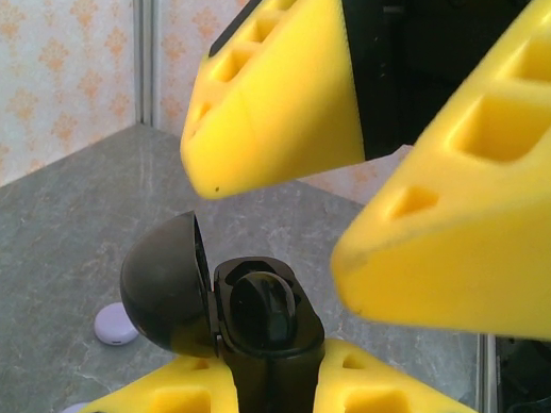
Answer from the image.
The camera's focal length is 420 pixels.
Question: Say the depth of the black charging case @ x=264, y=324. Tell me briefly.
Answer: Close to 3.0 inches.

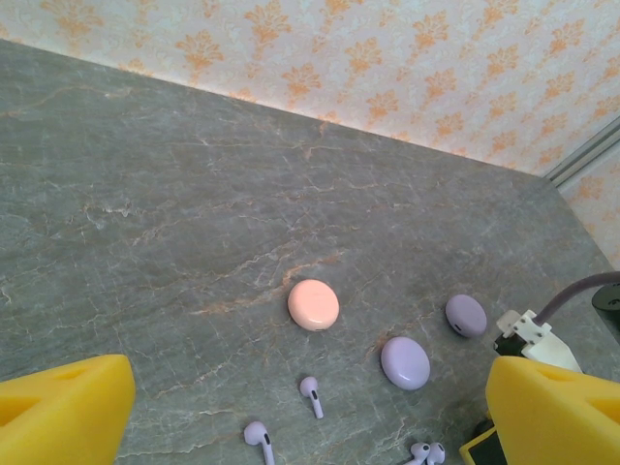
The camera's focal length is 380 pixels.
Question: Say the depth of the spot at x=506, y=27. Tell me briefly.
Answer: Close to 21.0 inches.

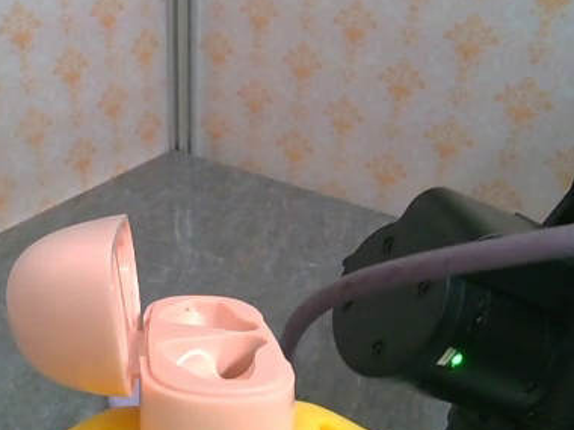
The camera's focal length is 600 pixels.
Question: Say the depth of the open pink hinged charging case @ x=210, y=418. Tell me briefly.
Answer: Close to 2.6 inches.

